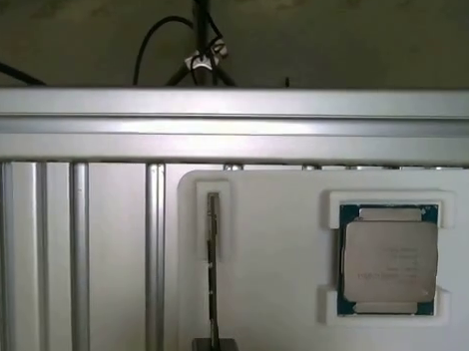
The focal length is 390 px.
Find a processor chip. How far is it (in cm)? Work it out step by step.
Pixel: (387, 240)
Opposite edges: (388, 205), (388, 313)
Span in the image = 313 - 205 = 108 px
Actual span ≈ 5.1 cm
Distance from the camera = focal length · actual span / span in the image = 390 · 5.1 / 108 = 18.4 cm
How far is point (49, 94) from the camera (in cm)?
20.2
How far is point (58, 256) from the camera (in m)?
0.207
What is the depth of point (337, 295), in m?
0.187
